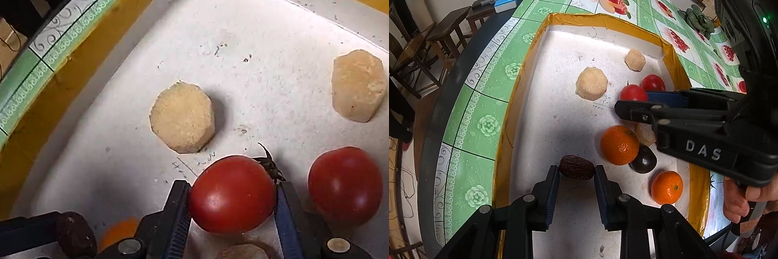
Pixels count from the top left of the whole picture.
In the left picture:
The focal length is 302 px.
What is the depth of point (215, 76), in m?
0.16
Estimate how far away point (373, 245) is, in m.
0.11
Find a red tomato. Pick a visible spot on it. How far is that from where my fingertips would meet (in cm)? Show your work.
Where the fingertips would meet: at (233, 194), depth: about 12.9 cm
Red tomato: at (233, 195), depth: about 10.5 cm
Forward = object depth - fingertip depth = 10.5 - 12.9 = -2.4 cm
Right of the fingertips: about 0.0 cm
Down from the fingertips: about -0.7 cm
Straight-line distance = sqrt(forward^2 + right^2 + down^2) = sqrt((-2.4)^2 + 0.0^2 + (-0.7)^2) = 2.5 cm
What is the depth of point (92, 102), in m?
0.17
